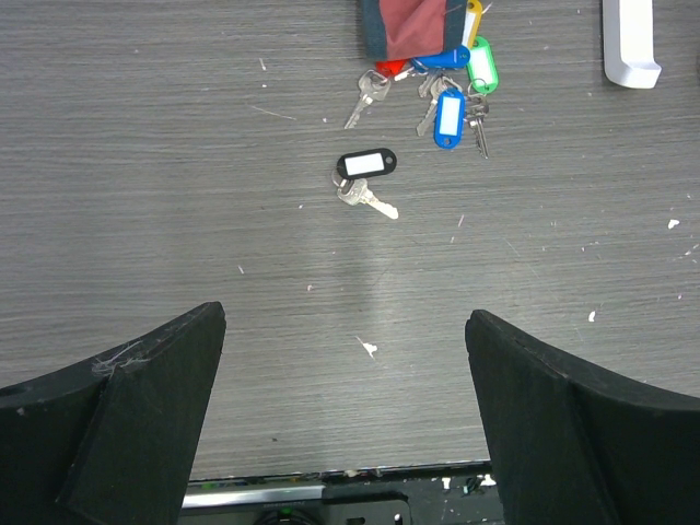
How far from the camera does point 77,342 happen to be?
340 mm

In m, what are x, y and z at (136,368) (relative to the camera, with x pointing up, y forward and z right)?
(-0.022, 0.089, -0.045)

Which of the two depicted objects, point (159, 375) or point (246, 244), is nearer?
point (159, 375)

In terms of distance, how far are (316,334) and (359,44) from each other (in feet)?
0.786

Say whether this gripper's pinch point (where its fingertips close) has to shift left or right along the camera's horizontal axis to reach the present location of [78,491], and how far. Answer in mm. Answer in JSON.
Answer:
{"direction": "left", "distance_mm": 44}

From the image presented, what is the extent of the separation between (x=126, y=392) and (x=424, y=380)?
0.971ft

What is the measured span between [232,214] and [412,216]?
0.146 m

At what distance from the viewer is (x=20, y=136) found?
33.8 cm

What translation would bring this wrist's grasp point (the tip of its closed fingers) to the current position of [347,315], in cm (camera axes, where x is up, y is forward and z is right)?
(-2.5, 20.0, 0.0)

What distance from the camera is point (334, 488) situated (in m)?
0.346

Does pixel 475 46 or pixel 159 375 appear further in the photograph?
pixel 475 46

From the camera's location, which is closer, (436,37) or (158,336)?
(158,336)

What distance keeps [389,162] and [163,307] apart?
0.217 metres

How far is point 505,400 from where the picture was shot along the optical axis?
0.113m

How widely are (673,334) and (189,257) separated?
41.1cm

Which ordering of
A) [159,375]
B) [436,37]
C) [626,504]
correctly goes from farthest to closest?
[436,37] > [159,375] > [626,504]

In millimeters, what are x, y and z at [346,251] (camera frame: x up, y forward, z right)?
(11, 349, -3)

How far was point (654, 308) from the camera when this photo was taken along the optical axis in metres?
0.361

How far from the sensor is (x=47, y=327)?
33.9 centimetres

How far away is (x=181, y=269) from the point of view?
343mm

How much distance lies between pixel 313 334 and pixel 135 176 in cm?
19.1

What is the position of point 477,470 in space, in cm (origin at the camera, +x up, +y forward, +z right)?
(-17.2, 35.5, 10.6)

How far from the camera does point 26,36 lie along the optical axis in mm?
338

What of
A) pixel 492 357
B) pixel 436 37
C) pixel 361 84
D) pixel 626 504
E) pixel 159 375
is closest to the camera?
pixel 626 504

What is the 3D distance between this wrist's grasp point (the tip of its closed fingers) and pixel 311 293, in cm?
20.1

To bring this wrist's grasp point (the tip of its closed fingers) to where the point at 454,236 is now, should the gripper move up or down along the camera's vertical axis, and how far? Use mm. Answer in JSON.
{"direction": "up", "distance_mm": 40}

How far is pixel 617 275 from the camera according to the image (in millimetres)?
360
